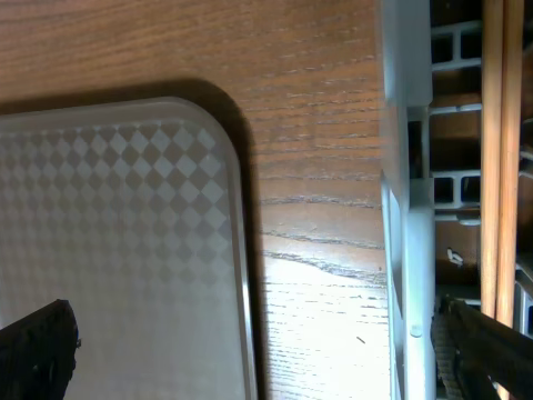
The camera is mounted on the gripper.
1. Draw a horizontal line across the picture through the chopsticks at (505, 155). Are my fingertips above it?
no
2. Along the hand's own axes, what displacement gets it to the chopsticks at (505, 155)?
111 mm right, 24 mm up and 76 mm forward
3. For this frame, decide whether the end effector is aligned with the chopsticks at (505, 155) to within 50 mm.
no
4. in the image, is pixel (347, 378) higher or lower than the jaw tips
lower
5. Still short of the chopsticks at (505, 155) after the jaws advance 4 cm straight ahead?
yes
